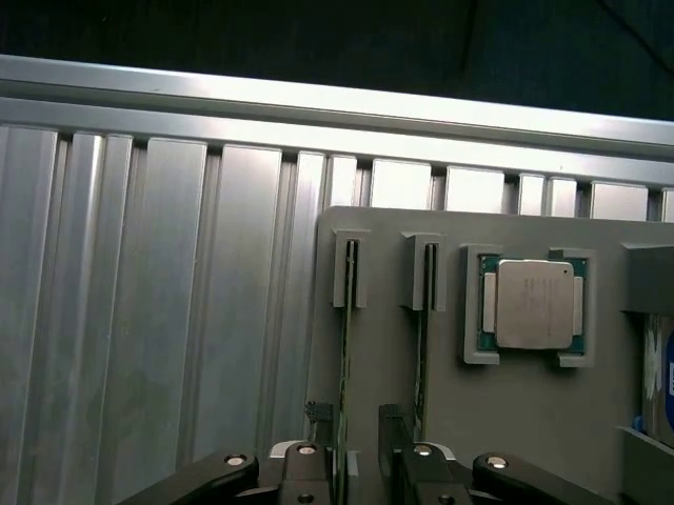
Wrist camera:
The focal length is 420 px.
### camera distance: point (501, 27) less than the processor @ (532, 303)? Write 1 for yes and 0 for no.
0

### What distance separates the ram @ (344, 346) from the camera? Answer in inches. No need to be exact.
The ram @ (344, 346) sits about 8in away.

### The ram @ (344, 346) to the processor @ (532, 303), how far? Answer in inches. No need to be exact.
Approximately 4in.

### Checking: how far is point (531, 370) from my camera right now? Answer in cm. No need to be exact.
Point (531, 370) sits about 21cm away.

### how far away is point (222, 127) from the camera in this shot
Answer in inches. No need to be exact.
It's 9in away.

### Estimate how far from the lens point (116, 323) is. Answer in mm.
Roughly 215mm from the viewpoint.

